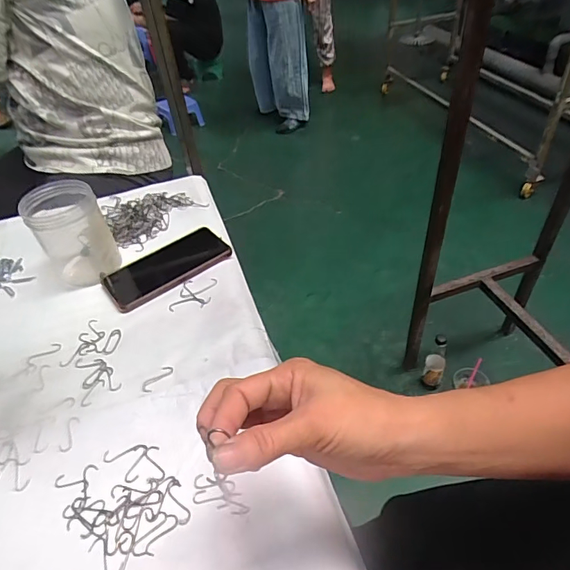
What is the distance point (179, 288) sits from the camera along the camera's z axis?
0.58m

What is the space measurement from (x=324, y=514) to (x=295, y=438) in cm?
17.5

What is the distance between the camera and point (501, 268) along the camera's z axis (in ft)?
3.90

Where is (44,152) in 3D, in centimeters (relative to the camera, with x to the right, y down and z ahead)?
(-48.2, -26.5, 88.6)

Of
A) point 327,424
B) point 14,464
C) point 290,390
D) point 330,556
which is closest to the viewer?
point 327,424

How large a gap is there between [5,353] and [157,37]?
1.01 meters

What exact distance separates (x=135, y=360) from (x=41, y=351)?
12.4cm

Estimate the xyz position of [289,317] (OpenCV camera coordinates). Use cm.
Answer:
(1.7, 12.1, 159.4)

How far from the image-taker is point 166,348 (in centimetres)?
50.2

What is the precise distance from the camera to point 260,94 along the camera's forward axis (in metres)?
2.64

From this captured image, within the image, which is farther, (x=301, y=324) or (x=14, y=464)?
(x=301, y=324)

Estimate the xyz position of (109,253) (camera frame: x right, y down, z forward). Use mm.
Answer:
(-246, -44, 612)

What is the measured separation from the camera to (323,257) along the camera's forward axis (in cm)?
194.6

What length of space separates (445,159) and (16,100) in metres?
0.88

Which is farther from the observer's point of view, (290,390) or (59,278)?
(59,278)

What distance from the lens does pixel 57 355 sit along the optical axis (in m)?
0.51

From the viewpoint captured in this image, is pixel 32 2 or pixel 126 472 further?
pixel 32 2

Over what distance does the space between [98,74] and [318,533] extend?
0.91 metres

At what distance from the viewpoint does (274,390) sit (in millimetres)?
250

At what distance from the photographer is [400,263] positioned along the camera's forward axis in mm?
1937

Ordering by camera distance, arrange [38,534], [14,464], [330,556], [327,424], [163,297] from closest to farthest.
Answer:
1. [327,424]
2. [330,556]
3. [38,534]
4. [14,464]
5. [163,297]

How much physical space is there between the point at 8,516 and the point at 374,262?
171.2 centimetres

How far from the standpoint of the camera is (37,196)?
57.8cm
